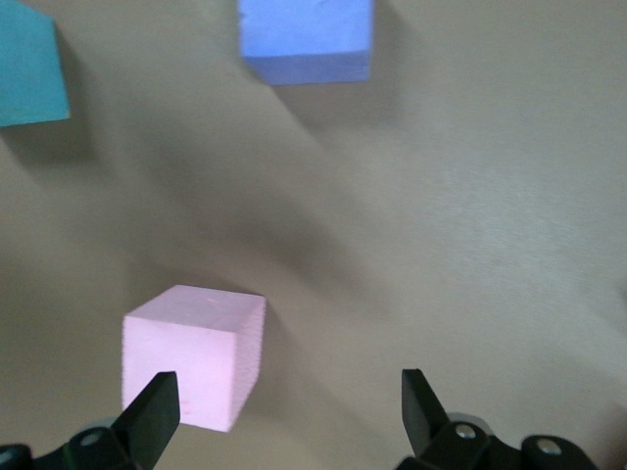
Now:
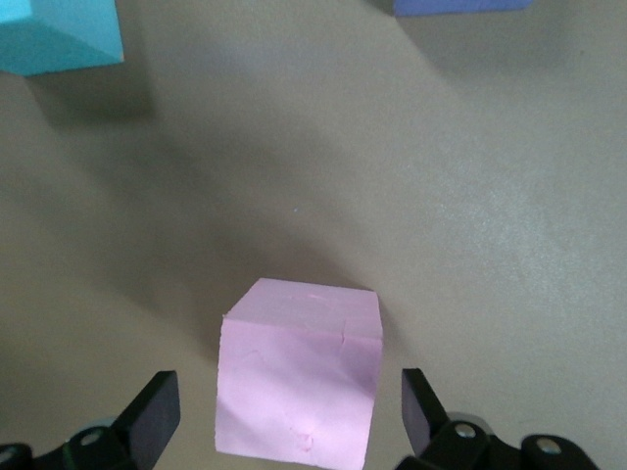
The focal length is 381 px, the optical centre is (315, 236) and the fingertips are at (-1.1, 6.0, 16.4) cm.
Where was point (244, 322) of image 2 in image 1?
[141, 319]
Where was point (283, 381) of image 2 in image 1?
[169, 362]
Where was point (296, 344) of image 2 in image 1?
[176, 335]
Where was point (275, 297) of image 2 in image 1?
[177, 300]
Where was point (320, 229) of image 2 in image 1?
[223, 248]
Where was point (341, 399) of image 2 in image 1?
[210, 375]
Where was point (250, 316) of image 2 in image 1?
[147, 314]
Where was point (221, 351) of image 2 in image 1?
[125, 340]
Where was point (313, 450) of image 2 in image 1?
[192, 413]
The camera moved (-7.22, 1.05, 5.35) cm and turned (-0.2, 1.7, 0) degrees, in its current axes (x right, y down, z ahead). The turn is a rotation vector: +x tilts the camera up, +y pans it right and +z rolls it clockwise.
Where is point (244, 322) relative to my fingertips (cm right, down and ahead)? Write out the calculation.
Same point in image 1: (141, 319)
Lens distortion: small
Without the rotation = (141, 319) rotated by (0.2, -1.7, 0) degrees = (127, 319)
Shift in x = 127 - 244 = -117 px
Pixels from centre = 127 - 315 = -188 px
Depth = (focal length · move right - pixels from centre · move ahead) / shift = (381 · (-7.22) - (-188) · 5.35) / (-117) = (-2750.82 - (-1005.8)) / (-117) = -1745.02 / (-117) = 14.9 cm
Right of the camera = (x - centre x) · depth / focal length = (244 - 315) · 14.9 / 381 = -2.8 cm
Down from the camera = (y - centre y) · depth / focal length = (322 - 236) · 14.9 / 381 = 3.4 cm
From the fingertips = (right, down, depth) - fingertips = (-2.8, 3.4, 14.9) - (-1.1, 6.0, 16.4) = (-1.7, -2.6, -1.5) cm
Is that point where the fingertips would close? no
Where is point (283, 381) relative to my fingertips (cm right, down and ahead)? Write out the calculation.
Same point in image 1: (169, 362)
Lens distortion: small
Without the rotation = (169, 362) rotated by (0.2, -1.7, 0) degrees = (156, 362)
Shift in x = 156 - 283 = -127 px
Pixels from centre = 156 - 315 = -159 px
Depth = (focal length · move right - pixels from centre · move ahead) / shift = (381 · (-7.22) - (-159) · 5.35) / (-127) = (-2750.82 - (-850.65)) / (-127) = -1900.17 / (-127) = 15.0 cm
Right of the camera = (x - centre x) · depth / focal length = (283 - 315) · 15.0 / 381 = -1.3 cm
Down from the camera = (y - centre y) · depth / focal length = (381 - 236) · 15.0 / 381 = 5.7 cm
From the fingertips = (right, down, depth) - fingertips = (-1.3, 5.7, 15.0) - (-1.1, 6.0, 16.4) = (-0.2, -0.3, -1.4) cm
Is that point where the fingertips would close? yes
